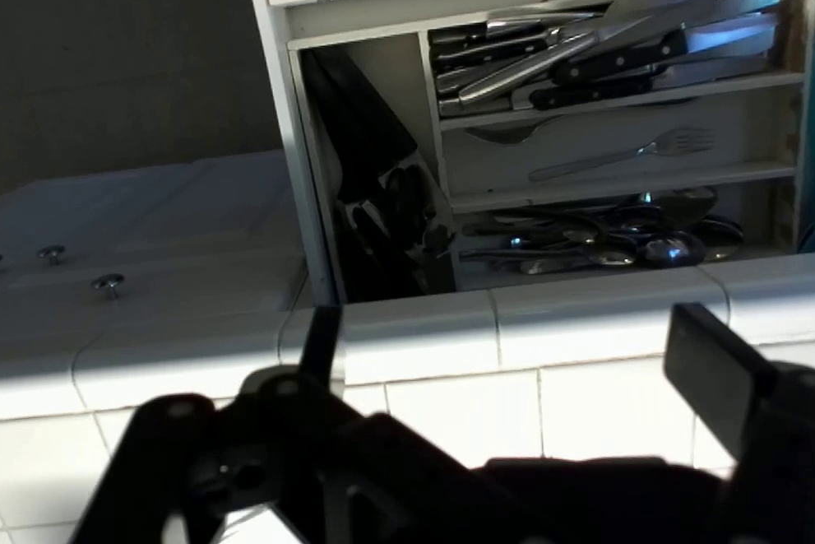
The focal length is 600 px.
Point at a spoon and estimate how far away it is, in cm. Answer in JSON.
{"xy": [673, 250], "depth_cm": 55.3}
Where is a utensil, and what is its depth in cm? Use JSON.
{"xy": [681, 141], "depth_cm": 54.6}
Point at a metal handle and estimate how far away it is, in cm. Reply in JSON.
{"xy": [107, 281], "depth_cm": 59.0}
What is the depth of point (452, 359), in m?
0.43
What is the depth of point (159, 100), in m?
1.36
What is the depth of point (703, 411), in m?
0.14
